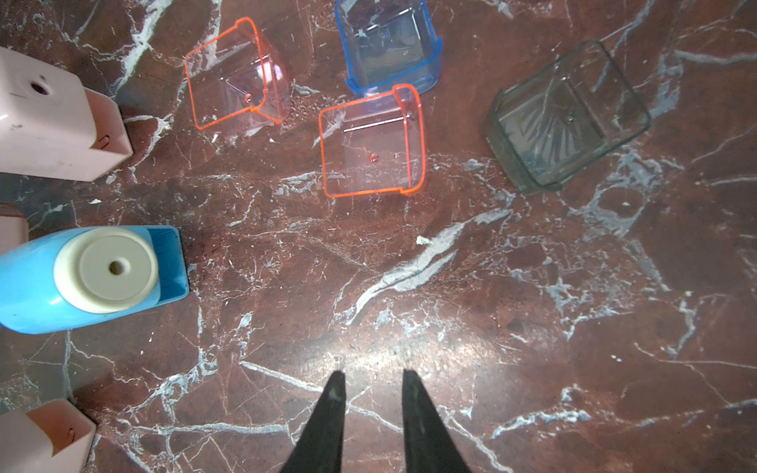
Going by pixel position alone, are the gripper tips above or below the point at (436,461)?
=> above
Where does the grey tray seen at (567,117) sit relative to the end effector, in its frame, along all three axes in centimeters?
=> 11.3 right, 7.5 up, 10.4 forward
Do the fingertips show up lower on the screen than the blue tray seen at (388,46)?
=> yes
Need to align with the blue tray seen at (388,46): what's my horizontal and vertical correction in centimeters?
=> 1.0 right, 11.3 up
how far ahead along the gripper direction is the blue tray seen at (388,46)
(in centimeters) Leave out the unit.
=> 14.9
